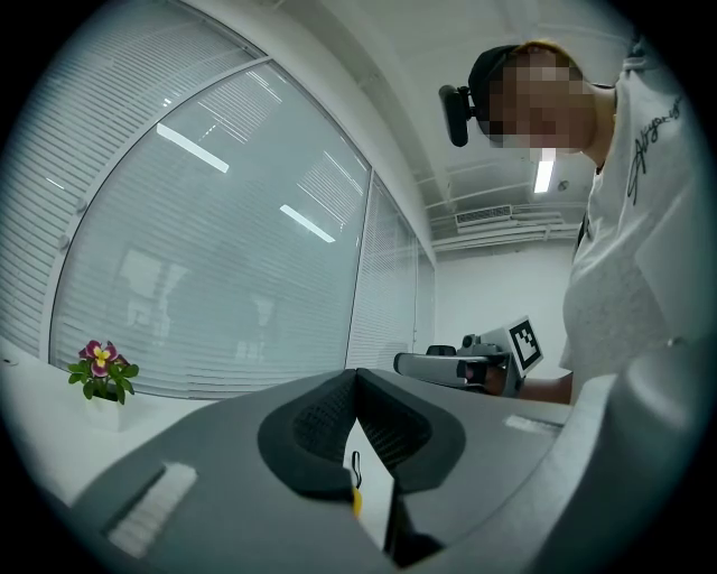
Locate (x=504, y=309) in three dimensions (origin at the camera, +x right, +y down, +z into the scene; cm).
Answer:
(228.4, 39.8, 216.1)

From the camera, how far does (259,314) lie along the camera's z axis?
1.679ft

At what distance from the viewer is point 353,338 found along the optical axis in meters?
0.87

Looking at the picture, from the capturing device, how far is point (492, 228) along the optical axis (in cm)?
211.9

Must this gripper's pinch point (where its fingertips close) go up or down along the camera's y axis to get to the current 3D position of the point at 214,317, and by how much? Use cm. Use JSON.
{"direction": "down", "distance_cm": 4.2}

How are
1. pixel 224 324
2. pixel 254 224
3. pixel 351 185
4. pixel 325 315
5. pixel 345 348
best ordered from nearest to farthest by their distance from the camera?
pixel 224 324, pixel 254 224, pixel 325 315, pixel 345 348, pixel 351 185

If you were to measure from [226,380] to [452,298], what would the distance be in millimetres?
3005

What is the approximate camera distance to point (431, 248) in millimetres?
2770

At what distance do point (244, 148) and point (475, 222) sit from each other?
2842 millimetres

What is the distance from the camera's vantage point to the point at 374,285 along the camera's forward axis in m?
1.09

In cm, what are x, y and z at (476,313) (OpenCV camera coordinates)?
(188.3, 46.0, 237.4)

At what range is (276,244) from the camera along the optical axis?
0.58 metres

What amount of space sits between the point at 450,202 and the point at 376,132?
1.78m

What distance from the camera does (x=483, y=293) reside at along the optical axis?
2425mm

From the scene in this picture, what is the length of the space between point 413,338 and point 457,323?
1.30 meters

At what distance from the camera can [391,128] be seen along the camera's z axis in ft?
5.58

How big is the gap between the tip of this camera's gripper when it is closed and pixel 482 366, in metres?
0.14

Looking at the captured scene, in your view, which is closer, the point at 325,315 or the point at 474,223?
the point at 325,315

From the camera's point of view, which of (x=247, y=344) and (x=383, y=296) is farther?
(x=383, y=296)

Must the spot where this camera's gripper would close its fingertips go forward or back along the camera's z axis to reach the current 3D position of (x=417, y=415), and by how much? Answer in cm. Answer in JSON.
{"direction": "back", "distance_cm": 5.0}

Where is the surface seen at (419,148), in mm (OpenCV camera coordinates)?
(836, -1884, 1894)

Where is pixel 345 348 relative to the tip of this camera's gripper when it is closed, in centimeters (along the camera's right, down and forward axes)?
(-7.6, 26.8, 71.4)

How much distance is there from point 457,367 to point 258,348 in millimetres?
570

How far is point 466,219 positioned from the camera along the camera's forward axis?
7.410 ft

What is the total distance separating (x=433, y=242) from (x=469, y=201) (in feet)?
3.21

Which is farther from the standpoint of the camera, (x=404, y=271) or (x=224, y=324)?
(x=404, y=271)

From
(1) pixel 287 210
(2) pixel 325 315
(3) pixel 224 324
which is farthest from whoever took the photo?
(2) pixel 325 315
